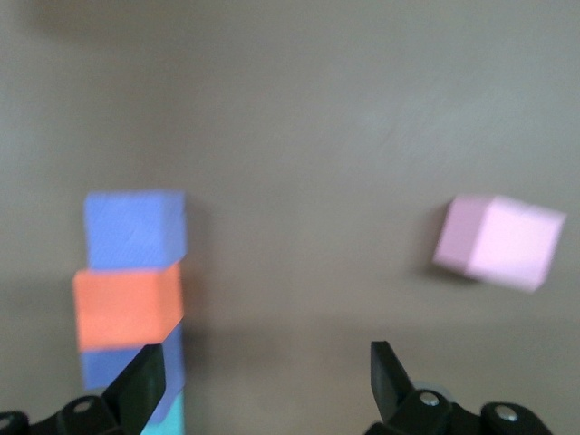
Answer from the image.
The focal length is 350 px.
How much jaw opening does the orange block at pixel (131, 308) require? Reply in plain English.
My estimate is 5.7 centimeters.
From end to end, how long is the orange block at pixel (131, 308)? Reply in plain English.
Probably 8.6 centimeters.
